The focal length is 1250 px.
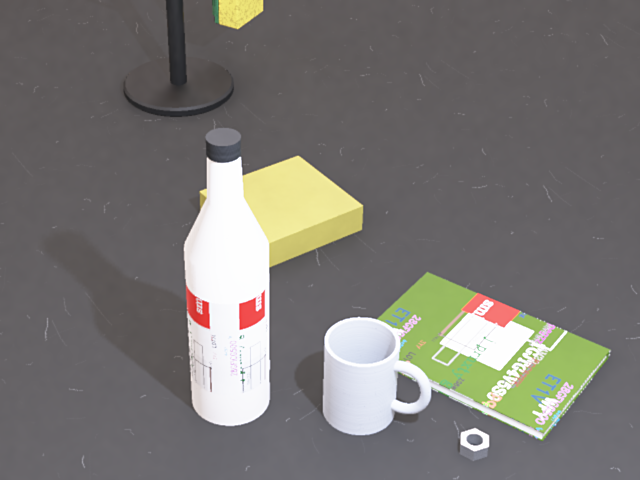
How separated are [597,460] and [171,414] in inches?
16.11

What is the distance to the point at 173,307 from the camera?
134.7 centimetres

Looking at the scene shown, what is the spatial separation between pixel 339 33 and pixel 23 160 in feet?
1.800

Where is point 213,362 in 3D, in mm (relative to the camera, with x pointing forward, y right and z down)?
(1158, -99, 114)

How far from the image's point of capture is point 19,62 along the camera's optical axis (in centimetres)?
178.8

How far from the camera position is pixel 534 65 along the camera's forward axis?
1813mm

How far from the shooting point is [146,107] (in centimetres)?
167.2

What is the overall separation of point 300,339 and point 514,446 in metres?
0.255

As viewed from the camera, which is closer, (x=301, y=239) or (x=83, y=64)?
(x=301, y=239)

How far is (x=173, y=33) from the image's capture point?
166.9cm

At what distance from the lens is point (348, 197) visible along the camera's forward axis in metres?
1.462

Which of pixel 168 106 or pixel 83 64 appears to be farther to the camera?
pixel 83 64

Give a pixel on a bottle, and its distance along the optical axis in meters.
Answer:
(227,294), 1.109 meters

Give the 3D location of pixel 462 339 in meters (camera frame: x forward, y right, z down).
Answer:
(1.296, 0.148, 0.103)

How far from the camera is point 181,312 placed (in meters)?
1.340

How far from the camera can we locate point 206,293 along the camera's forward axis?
111.3 centimetres

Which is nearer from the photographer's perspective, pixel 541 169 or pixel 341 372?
pixel 341 372

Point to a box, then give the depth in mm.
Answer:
(297, 208), 1441 mm

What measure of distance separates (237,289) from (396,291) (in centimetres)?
31.3
